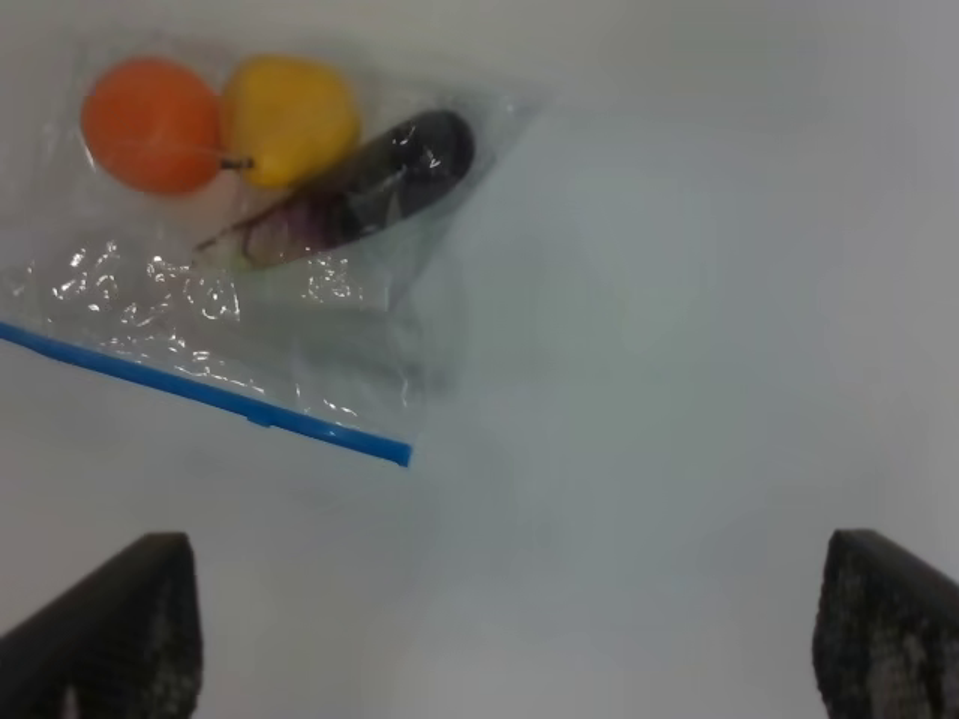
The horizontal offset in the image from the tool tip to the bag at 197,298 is 0.152 meters left.
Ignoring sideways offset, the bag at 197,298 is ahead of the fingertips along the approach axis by 0.400 meters.
